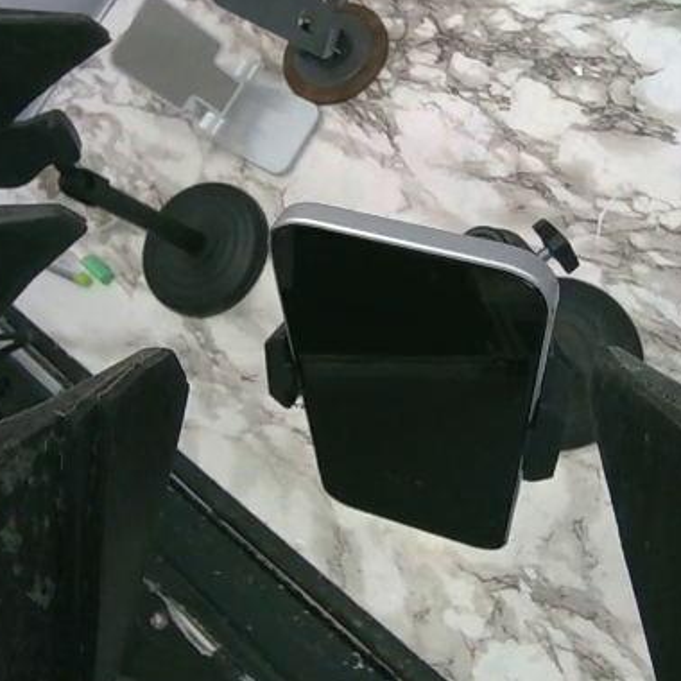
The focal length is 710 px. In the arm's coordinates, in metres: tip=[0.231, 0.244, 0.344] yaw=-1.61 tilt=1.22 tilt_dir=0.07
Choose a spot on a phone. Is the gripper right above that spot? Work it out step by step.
Phone: at (414, 379)
Where the gripper would land: (437, 397)
Error right in the picture: about -0.005 m
Error up in the picture: about 0.005 m
Picture right, in the arm's axes = (cos(yaw), sin(yaw)) = (cos(-1.61), sin(-1.61)) = (-0.039, -0.999)
Picture up, in the arm's axes = (-sin(yaw), cos(yaw)) = (0.999, -0.039)
Move = error right * picture right + error up * picture up = -0.005 * (-0.039, -0.999) + 0.005 * (0.999, -0.039) = (0.005, 0.005) m
Goal = tip + move = (0.231, 0.244) + (0.005, 0.005) = (0.236, 0.249) m
Distance to move = sqrt(0.005^2 + 0.005^2) = 0.007 m
Lined up (within 0.02 m)? 0.007 < 0.02, so yes
